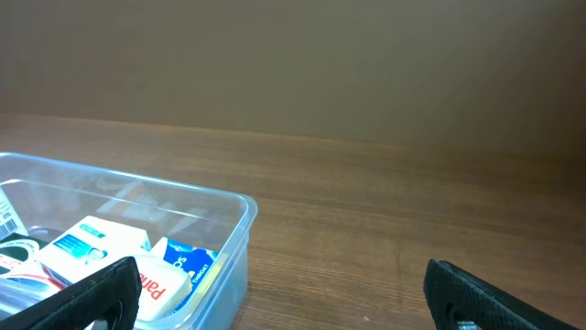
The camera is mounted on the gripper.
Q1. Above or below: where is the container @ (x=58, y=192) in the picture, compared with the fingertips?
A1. Above.

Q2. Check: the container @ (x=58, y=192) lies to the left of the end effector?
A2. Yep.

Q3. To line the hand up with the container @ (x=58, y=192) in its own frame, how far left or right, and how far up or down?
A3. Left 26.6 cm / down 9.7 cm.

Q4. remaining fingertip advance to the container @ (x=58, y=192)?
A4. 21.7 cm.

